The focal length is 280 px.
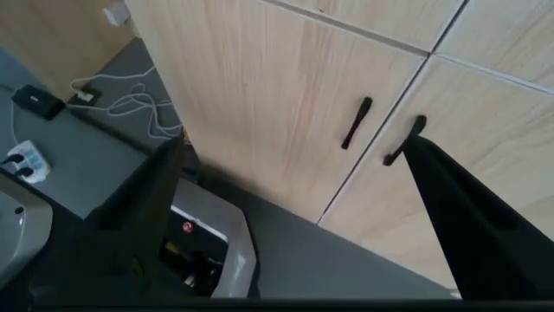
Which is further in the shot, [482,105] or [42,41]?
[42,41]

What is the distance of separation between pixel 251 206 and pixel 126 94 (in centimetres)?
76.9

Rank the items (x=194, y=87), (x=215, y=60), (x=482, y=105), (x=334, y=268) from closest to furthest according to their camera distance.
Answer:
(x=482, y=105)
(x=215, y=60)
(x=194, y=87)
(x=334, y=268)

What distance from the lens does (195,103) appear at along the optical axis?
68.1cm

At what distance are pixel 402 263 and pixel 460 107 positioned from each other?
2.669 feet

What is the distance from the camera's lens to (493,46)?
0.884 ft

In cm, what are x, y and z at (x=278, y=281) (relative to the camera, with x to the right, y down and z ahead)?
(0.6, 41.7, 94.0)

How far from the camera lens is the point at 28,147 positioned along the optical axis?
3.493ft

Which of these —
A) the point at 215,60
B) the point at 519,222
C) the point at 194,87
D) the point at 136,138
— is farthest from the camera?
the point at 136,138

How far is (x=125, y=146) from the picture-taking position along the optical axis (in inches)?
43.85

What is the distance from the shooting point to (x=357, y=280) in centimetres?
93.2

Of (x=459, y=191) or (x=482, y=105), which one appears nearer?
(x=459, y=191)

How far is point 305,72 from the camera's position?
1.361 ft

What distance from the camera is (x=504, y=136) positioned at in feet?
1.182

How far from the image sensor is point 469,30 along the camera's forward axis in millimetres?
265

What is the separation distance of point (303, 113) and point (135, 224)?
452mm

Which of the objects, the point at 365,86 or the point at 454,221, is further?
the point at 365,86

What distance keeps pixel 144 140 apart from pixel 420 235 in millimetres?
1055

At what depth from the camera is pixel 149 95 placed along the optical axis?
1244 mm

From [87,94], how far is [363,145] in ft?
4.122

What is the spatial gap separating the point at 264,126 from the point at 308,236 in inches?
20.42

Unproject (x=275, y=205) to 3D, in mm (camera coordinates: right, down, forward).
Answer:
(-3, 183, 1033)

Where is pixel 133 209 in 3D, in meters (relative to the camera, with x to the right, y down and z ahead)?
(-0.041, 0.016, 0.081)
